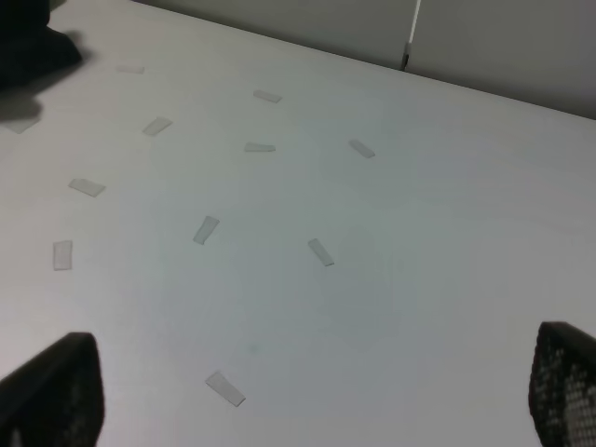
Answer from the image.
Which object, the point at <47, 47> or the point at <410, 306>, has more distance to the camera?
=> the point at <47, 47>
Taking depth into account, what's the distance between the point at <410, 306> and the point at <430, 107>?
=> 28.0 cm
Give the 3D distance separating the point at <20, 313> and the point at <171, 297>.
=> 11.0 cm
